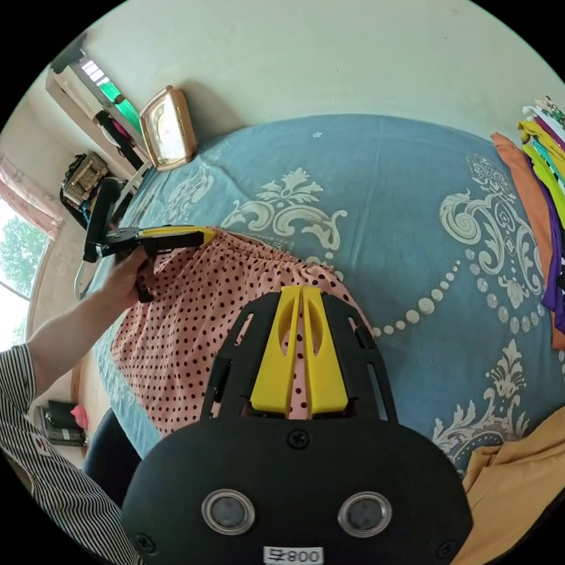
<question>depth from camera for the spot at (148, 406)
In centimetres, please. Digits only.</question>
<answer>25.6</answer>
<question>Is it the case that the spot at (181, 189) lies farther from the camera than the spot at (418, 160)?</question>
<answer>Yes.</answer>
<question>Of the spot at (293, 185) and the spot at (377, 320), which lies nearer to the camera?</question>
<answer>spot at (377, 320)</answer>
<question>Could you estimate how far the spot at (156, 418) is from the camera (centimetres)? Digits only.</question>
<answer>24.3</answer>
<question>Work out how far the spot at (156, 418) is from the spot at (148, 406). In centimetres, please. Digits only.</question>
<answer>3.1</answer>
<question>From the camera, how far is the spot at (328, 246) (centimetres)? Digits only.</question>
<answer>28.8</answer>
